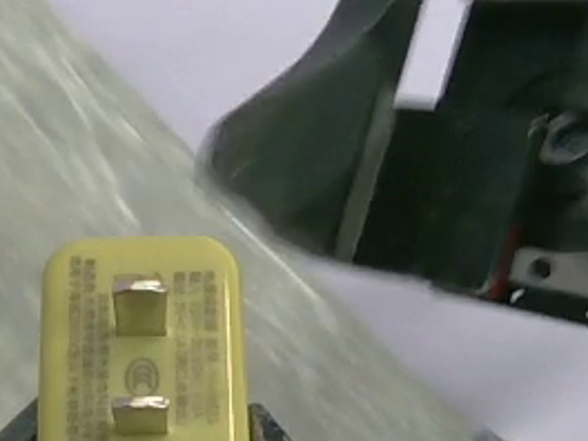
What distance is point (x=582, y=408) from the camera at?
(1) 524 millimeters (2) 1101 millimeters (3) 760 millimeters (4) 361 millimeters
3
I'd like the distance from the camera to point (x=152, y=393).
(1) 70 millimeters (2) 106 millimeters
2
Tell me the distance between the camera and point (x=332, y=357).
(1) 368 millimeters (2) 647 millimeters (3) 209 millimeters (4) 119 millimeters
2
depth of point (x=50, y=76)
(1) 1553 millimeters (2) 975 millimeters (3) 613 millimeters
3
